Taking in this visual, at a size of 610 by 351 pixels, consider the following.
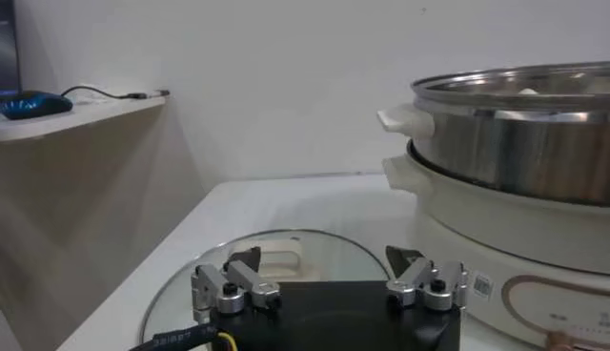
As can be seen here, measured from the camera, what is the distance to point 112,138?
28.31 inches

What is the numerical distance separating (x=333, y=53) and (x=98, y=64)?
506 millimetres

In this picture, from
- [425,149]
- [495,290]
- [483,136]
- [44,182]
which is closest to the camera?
[483,136]

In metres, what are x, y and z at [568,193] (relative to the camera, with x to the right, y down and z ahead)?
(0.180, 0.010, 0.214)

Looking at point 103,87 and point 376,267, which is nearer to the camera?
point 376,267

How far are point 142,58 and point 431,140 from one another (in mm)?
631

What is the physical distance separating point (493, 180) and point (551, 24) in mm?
519

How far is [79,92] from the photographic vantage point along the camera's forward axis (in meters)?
0.658

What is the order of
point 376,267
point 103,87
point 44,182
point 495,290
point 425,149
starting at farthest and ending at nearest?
1. point 44,182
2. point 103,87
3. point 376,267
4. point 425,149
5. point 495,290

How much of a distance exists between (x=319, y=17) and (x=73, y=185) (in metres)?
0.706

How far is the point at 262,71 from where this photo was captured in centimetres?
64.8

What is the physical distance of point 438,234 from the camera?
320 millimetres

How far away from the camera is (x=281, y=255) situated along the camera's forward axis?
1.224 ft

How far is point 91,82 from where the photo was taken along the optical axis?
68.7 cm

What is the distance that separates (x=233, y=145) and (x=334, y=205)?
0.930 ft

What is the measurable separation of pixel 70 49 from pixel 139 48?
0.158 m

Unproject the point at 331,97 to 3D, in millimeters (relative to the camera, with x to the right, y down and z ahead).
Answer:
(49, -169, 656)

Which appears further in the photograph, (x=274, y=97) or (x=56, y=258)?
(x=56, y=258)

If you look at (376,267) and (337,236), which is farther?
(337,236)

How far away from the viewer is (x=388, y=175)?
1.149 feet

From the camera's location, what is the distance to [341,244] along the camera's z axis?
450 mm

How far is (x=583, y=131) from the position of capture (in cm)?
19.8

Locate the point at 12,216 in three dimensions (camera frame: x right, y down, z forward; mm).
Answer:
(-774, 101, 813)
